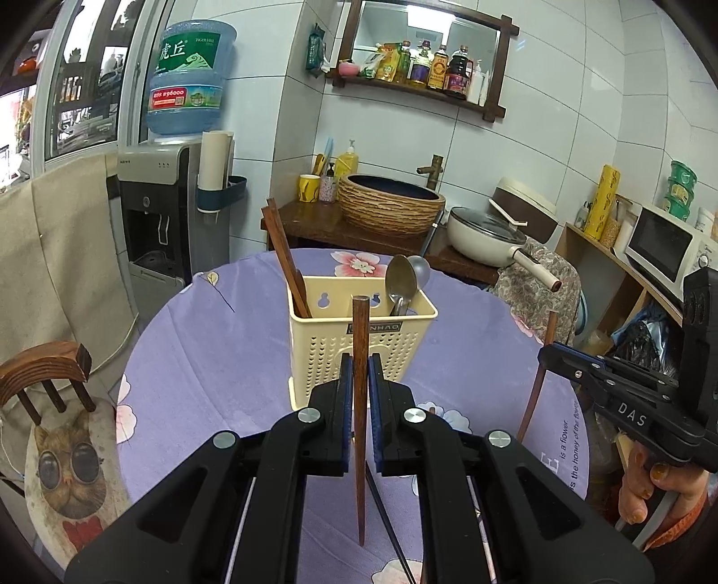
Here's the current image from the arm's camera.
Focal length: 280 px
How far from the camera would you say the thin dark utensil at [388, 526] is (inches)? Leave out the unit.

7.8

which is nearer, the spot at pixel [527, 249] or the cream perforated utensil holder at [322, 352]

cream perforated utensil holder at [322, 352]

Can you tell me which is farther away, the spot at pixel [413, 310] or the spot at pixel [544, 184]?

spot at pixel [544, 184]

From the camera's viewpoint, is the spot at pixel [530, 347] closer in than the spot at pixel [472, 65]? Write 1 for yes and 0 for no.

1

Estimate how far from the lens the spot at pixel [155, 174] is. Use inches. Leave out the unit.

22.3

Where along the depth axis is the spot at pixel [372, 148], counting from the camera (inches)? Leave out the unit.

43.1

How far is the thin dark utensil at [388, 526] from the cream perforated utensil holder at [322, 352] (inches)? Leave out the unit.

7.6

